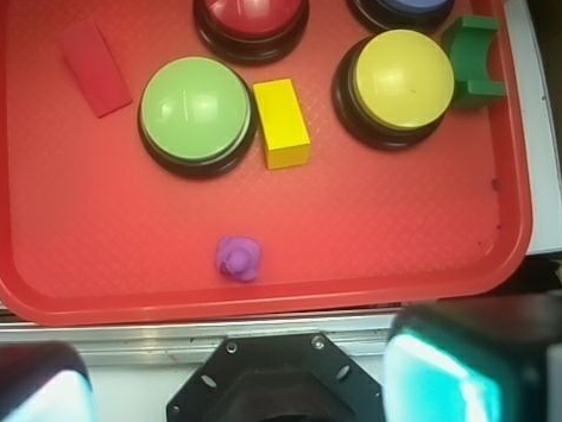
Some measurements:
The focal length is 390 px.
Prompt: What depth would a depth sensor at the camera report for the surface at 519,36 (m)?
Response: 0.330 m

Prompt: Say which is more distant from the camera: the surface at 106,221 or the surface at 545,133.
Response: The surface at 545,133

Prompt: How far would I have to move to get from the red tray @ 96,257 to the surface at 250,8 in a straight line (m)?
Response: 0.206 m

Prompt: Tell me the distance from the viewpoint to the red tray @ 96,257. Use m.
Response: 0.274 m

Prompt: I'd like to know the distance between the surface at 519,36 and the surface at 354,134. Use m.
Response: 0.172 m

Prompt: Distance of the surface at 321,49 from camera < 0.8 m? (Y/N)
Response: Y

